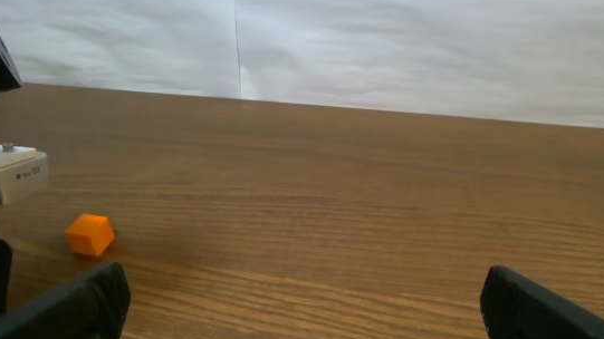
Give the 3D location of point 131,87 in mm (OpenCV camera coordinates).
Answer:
(-324, -156, 695)

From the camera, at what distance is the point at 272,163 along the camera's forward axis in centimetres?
48.3

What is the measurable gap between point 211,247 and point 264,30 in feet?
1.265

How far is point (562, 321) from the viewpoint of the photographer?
0.069 meters

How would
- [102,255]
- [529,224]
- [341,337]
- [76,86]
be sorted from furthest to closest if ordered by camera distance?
[76,86]
[529,224]
[102,255]
[341,337]

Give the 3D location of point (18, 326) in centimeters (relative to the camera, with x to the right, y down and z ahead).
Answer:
(-5.2, 2.9, 6.7)

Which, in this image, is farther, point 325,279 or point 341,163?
point 341,163

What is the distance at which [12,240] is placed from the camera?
35.7 cm

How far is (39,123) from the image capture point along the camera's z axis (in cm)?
57.5

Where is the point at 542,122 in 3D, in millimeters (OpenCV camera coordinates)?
(395, -78, 596)

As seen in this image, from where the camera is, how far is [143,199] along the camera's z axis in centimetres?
41.6

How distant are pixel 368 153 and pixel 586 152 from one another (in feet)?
1.033

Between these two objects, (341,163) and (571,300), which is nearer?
(571,300)

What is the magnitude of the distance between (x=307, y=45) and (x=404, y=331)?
461mm

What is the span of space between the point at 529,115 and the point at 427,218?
0.342m

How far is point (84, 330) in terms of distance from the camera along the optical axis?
0.264 feet

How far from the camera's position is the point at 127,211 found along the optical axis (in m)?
0.397

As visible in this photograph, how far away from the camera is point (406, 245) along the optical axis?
35.7 cm

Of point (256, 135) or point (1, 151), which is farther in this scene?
point (256, 135)

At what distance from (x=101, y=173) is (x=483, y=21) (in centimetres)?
56.9

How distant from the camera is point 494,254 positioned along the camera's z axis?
348 mm

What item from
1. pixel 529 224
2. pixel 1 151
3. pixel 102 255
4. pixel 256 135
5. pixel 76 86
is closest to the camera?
pixel 1 151

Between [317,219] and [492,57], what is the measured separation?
0.392 meters
